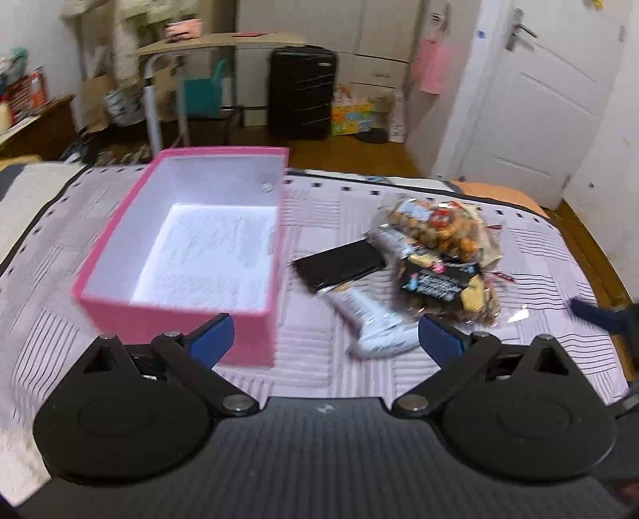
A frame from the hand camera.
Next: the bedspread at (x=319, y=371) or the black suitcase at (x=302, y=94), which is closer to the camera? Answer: bedspread
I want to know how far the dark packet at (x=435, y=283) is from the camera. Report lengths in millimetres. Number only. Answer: 322
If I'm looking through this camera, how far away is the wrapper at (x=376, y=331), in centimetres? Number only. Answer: 29.0
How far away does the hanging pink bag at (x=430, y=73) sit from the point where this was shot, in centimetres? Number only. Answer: 121.3
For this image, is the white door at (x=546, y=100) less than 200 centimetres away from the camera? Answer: yes
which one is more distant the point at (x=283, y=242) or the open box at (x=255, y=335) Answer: point at (x=283, y=242)
